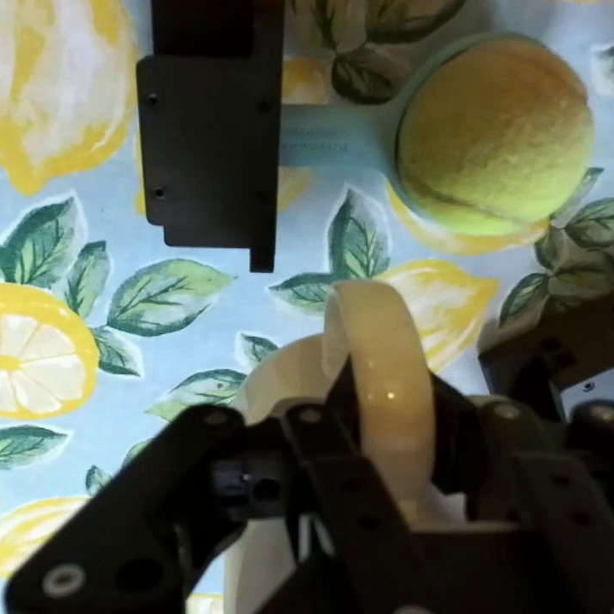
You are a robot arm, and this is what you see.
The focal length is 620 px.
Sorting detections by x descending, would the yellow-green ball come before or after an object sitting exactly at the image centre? before
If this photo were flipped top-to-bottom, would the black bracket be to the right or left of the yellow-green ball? left
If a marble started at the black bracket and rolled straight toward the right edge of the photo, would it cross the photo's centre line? yes
